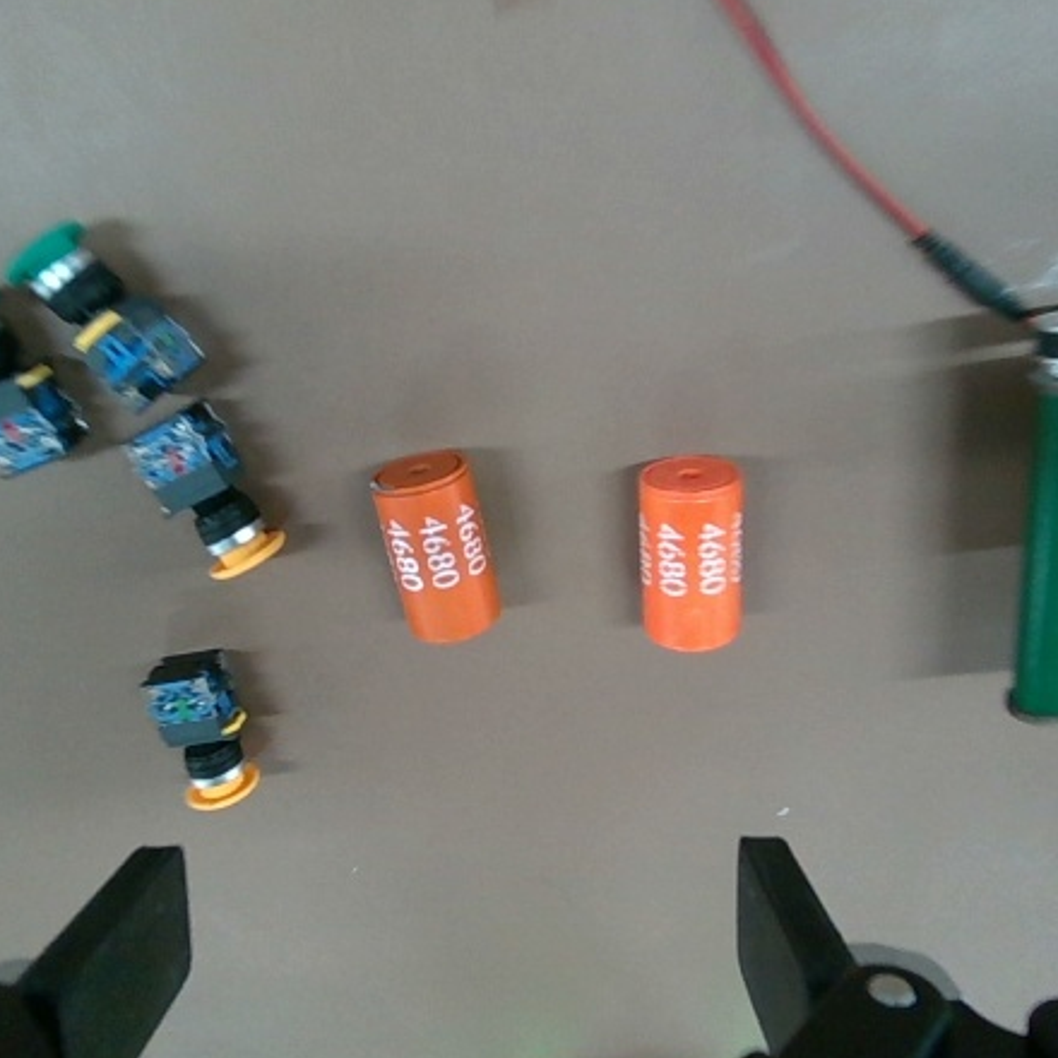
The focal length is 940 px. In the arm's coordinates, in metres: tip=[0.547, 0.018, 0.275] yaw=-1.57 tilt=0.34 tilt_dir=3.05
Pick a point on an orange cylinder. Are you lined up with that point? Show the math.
Orange cylinder: at (426, 494)
Where the gripper would land: (521, 386)
Offset right in the image: about -0.041 m
Offset up in the image: about -0.036 m
Image right, in the arm's axes = (cos(yaw), sin(yaw)) = (cos(-1.57), sin(-1.57)) = (0.001, -1.000)
Image up, in the arm's axes = (-sin(yaw), cos(yaw)) = (1.000, 0.001)
Move = offset right * image right + offset up * image up = -0.041 * (0.001, -1.000) + (-0.036) * (1.000, 0.001) = (-0.036, 0.041) m
Target = tip + move = (0.547, 0.018) + (-0.036, 0.041) = (0.511, 0.059) m
Length of the move = sqrt((-0.036)^2 + 0.041^2) = 0.055 m
Lined up (within 0.02 m)? 0.055 >= 0.02, so no
